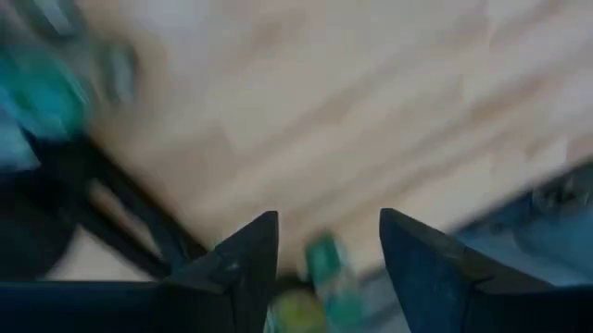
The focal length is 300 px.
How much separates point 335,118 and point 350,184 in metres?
0.089

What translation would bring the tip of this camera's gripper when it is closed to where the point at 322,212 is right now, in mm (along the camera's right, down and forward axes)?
(20, 36, 271)

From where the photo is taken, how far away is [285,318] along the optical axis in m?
0.361

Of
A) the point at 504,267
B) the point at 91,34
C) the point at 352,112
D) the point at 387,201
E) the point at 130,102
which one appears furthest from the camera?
the point at 387,201

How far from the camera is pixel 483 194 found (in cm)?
41.2

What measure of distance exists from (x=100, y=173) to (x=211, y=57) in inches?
5.82

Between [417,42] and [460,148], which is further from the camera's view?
[460,148]

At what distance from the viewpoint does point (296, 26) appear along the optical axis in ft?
0.881

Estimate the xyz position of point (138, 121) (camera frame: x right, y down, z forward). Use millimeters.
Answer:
(-154, -46, 287)

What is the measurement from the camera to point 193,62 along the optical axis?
26.9 cm

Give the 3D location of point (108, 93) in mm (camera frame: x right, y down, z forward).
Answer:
(-173, -68, 270)

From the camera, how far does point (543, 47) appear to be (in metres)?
0.319

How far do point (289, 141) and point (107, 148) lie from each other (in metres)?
0.183

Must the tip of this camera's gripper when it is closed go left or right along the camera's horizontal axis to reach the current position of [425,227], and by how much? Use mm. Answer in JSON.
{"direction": "right", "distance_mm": 27}

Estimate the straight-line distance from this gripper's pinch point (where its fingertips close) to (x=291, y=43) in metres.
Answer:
0.214

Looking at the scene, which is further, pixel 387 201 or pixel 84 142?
pixel 387 201

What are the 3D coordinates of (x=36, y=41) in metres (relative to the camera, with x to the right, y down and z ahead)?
(-0.210, -0.103, 0.238)

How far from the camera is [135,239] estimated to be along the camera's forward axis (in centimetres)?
33.5

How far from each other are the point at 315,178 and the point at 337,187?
32 millimetres

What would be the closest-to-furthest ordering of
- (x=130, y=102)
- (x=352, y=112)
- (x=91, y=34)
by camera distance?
(x=91, y=34) → (x=130, y=102) → (x=352, y=112)

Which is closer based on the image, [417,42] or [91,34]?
[91,34]

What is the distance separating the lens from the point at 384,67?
301 millimetres

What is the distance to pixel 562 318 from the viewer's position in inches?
1.52

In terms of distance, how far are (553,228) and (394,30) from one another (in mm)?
349

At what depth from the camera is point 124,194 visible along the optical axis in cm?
30.4

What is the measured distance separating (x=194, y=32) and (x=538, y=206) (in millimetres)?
475

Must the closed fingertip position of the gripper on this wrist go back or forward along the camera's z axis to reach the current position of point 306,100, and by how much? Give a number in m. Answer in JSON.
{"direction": "forward", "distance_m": 0.195}
